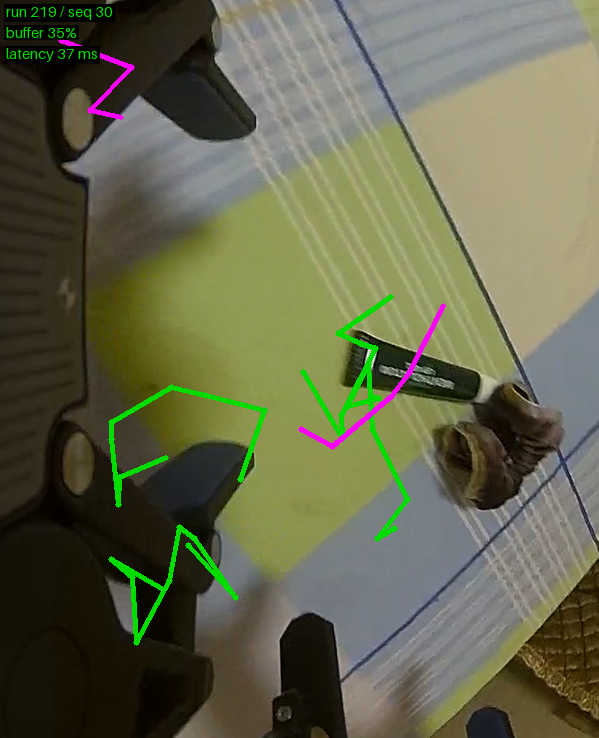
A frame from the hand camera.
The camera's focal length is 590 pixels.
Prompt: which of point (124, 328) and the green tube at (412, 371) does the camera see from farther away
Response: The green tube at (412, 371)

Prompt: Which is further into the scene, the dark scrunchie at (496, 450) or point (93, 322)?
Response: The dark scrunchie at (496, 450)

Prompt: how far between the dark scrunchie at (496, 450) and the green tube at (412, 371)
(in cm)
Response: 5.3 cm

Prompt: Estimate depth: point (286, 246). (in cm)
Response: 24.8 cm

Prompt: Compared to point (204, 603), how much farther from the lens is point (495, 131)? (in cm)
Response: 3.7 cm

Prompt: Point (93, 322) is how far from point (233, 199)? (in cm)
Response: 7.6 cm

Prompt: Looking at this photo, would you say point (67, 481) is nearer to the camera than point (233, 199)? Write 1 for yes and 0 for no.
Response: 1

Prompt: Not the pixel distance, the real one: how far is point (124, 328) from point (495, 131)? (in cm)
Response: 21.5 cm

